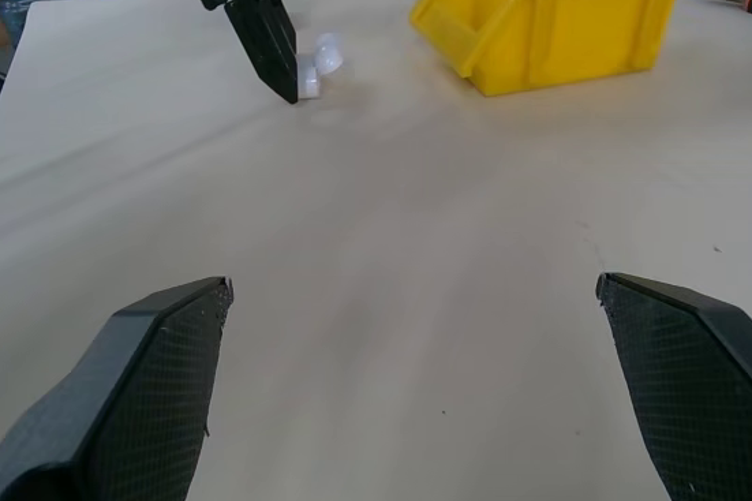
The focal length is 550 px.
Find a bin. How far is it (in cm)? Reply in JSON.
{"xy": [545, 11], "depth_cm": 35.8}
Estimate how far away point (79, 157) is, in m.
0.357
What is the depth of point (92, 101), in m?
0.421
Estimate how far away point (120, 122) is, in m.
0.391
